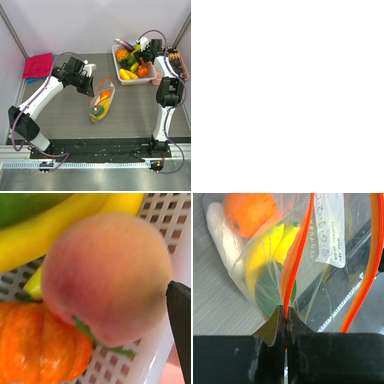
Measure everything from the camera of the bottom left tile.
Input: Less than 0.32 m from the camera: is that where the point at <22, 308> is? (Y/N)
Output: Y
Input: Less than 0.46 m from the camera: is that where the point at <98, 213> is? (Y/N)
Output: Y
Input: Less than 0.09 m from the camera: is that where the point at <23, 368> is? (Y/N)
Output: N
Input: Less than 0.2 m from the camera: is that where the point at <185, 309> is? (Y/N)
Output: Y
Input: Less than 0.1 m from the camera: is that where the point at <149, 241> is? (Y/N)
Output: N
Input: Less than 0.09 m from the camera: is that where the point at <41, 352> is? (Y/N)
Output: N
